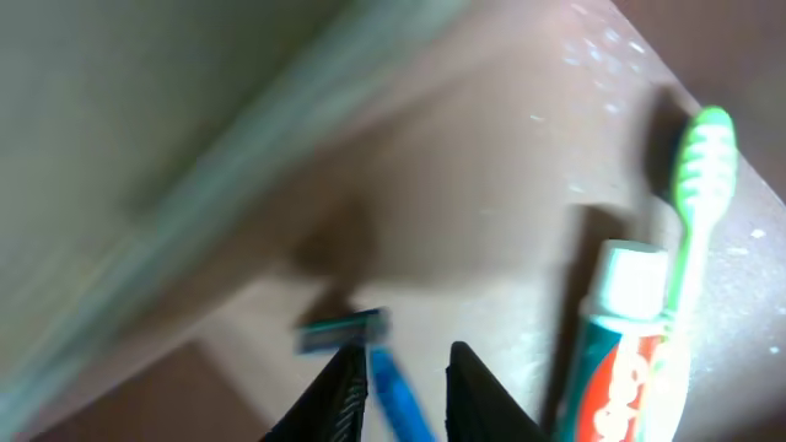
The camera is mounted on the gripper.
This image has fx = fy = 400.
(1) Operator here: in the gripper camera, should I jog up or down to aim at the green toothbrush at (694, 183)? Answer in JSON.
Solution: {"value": "up"}
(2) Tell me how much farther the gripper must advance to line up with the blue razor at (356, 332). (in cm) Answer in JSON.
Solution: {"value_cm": 3.9}
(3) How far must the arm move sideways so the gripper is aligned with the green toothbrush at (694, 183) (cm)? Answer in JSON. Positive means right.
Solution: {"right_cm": 8.7}
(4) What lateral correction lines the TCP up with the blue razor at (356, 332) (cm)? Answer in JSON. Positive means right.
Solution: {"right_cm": -1.3}
